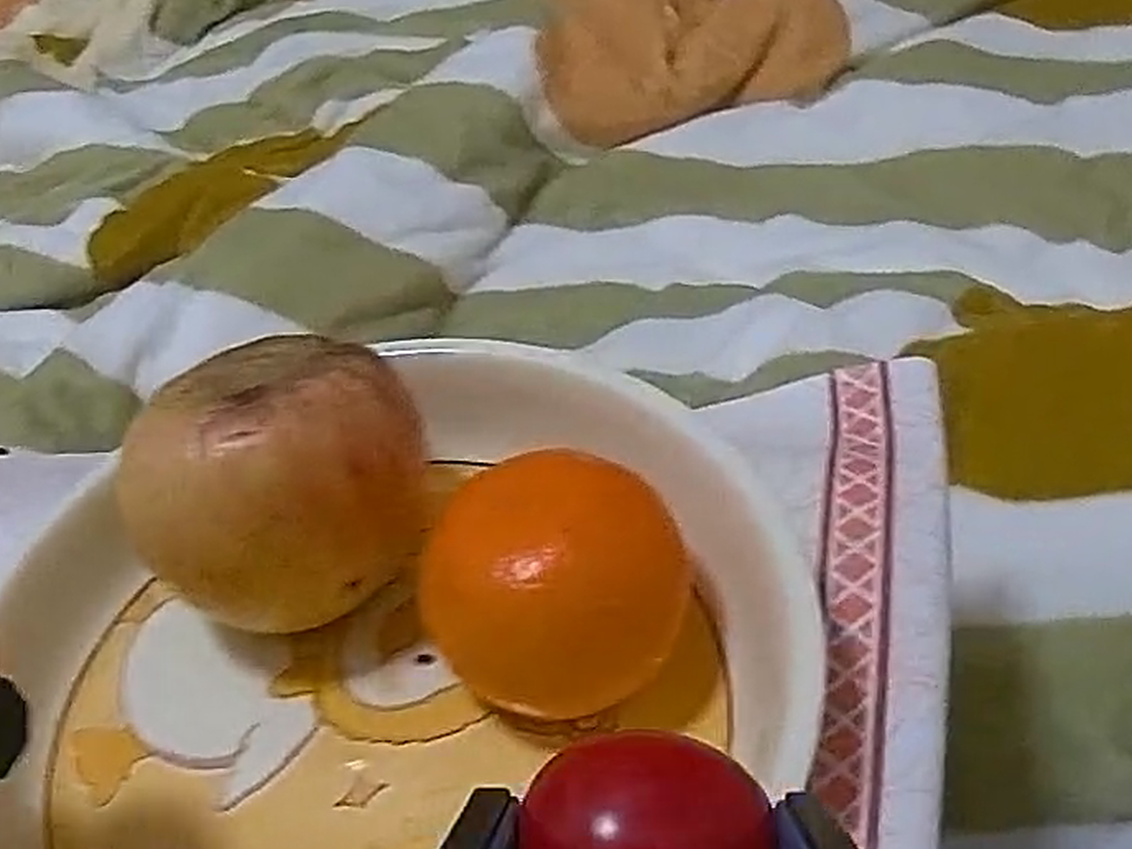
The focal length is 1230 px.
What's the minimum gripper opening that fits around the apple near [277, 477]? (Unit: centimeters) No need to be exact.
7 cm.

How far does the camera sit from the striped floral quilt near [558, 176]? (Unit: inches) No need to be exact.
30 in.

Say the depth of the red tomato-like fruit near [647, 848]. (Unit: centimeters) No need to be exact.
13 cm.

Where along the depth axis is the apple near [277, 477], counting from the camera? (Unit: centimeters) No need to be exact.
25 cm.

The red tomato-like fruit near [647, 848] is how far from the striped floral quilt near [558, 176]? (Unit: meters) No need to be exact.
0.68 m.

